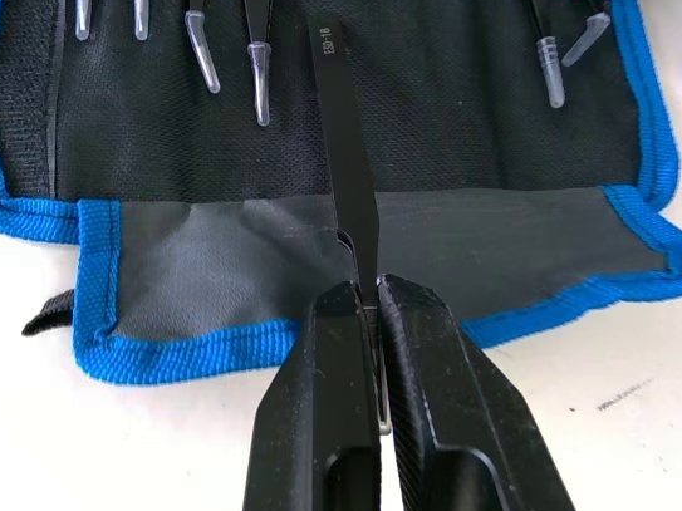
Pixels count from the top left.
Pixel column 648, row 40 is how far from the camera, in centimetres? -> 18.4 cm
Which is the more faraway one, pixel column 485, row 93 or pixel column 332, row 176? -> Pixel column 485, row 93
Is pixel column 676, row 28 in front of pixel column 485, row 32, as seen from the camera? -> No
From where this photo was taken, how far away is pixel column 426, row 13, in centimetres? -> 15.2 cm
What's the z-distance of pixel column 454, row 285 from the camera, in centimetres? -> 14.1 cm
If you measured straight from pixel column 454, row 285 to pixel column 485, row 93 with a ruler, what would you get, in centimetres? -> 6.1 cm
